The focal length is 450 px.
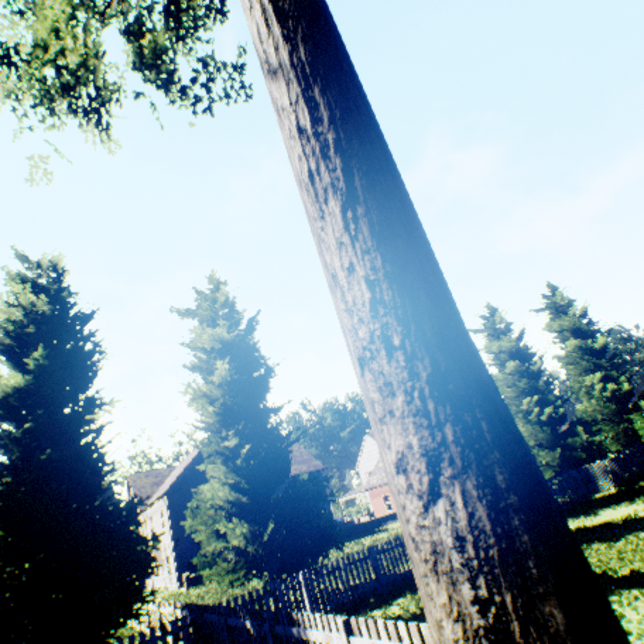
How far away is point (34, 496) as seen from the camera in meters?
10.8

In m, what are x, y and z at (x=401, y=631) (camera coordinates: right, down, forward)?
(0.81, 3.21, 4.74)

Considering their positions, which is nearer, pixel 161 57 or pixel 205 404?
pixel 161 57

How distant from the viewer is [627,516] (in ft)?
49.2

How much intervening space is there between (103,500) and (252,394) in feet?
19.6

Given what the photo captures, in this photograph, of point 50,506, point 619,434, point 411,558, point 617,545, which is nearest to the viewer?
point 411,558

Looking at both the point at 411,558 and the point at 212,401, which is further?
the point at 212,401

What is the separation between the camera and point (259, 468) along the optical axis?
15073 mm

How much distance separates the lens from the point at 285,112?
8.26 ft

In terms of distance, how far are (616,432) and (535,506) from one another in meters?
31.5

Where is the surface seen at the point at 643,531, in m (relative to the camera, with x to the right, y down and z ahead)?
(8.54, 5.61, 12.65)

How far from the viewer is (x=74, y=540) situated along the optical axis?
416 inches

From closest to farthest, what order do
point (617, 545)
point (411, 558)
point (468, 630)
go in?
point (468, 630), point (411, 558), point (617, 545)

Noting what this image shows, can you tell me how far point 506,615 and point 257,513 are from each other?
592 inches

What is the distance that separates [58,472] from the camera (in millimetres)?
11697

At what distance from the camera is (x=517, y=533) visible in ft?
5.47

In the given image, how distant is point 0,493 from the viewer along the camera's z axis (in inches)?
410

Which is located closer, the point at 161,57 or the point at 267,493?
the point at 161,57

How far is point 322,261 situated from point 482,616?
5.41 ft

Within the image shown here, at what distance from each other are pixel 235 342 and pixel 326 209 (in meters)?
15.1

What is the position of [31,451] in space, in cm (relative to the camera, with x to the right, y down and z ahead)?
(-762, 339, 1140)

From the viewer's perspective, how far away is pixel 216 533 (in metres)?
15.1

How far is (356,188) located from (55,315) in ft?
44.2
